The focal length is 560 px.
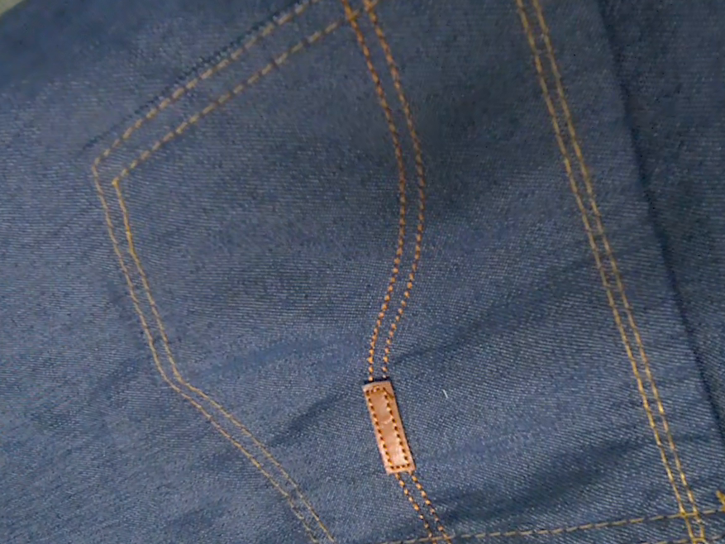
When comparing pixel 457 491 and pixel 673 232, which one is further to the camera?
pixel 457 491

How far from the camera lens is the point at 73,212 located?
17.4cm

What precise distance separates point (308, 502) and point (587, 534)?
8.9 cm

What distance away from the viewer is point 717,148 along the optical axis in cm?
12.5

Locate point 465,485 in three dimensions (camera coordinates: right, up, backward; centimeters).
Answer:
(3.2, -6.1, -16.5)

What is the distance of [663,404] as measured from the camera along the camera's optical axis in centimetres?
13.9

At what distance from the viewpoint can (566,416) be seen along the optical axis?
15.0cm

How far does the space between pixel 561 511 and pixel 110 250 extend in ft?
0.50

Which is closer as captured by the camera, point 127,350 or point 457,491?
point 457,491

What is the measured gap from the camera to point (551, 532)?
15.3cm

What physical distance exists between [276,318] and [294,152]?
46 millimetres

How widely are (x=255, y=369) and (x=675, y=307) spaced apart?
12.1 cm

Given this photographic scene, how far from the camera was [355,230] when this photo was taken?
0.497ft

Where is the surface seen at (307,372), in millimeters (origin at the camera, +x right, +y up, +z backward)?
(-17, -30, -174)

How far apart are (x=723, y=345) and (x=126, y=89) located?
165mm

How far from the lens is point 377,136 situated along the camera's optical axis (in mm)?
143

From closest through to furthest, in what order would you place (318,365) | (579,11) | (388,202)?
(579,11) → (388,202) → (318,365)

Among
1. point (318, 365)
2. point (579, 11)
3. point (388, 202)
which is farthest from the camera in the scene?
point (318, 365)

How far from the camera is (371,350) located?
0.541 ft

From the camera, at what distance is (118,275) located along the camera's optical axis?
17.7 centimetres

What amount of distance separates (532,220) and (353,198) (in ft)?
0.15

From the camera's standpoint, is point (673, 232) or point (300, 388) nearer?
point (673, 232)

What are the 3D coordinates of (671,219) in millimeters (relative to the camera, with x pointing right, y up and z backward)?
(73, 11, -130)
